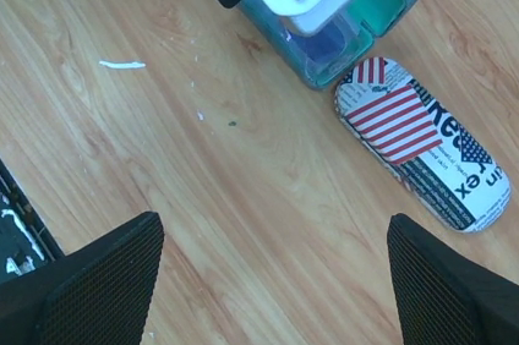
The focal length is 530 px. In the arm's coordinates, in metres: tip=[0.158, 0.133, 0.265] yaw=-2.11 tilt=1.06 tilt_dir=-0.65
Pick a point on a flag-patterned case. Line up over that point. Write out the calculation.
Flag-patterned case: at (397, 119)
Spot straight below the gripper: (222, 239)
Error right in the image ≈ 0.126 m
Error up in the image ≈ 0.091 m
Image right, in the arm's axes = (cos(yaw), sin(yaw)) = (cos(-2.11), sin(-2.11)) = (-0.513, -0.858)
Image up, in the arm's axes = (-sin(yaw), cos(yaw)) = (0.858, -0.513)
Move = error right × image right + error up × image up = 0.126 × (-0.513, -0.858) + 0.091 × (0.858, -0.513) = (0.013, -0.155) m
Target = tip + move = (0.158, 0.133) + (0.013, -0.155) = (0.171, -0.022) m
Length of the move = √(0.013² + (-0.155)²) = 0.156 m
Lined up already (within 0.02 m)? 0.156 ≥ 0.02, so no
